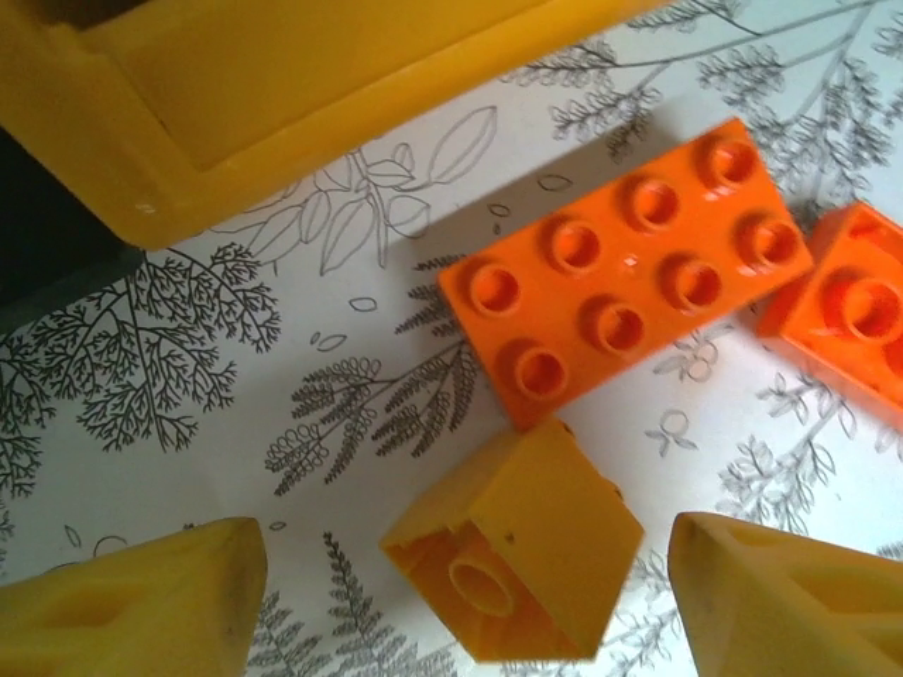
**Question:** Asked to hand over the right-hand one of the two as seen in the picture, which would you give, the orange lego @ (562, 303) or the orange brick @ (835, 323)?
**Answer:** the orange brick

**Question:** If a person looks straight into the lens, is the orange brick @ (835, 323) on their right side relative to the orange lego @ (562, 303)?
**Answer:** no

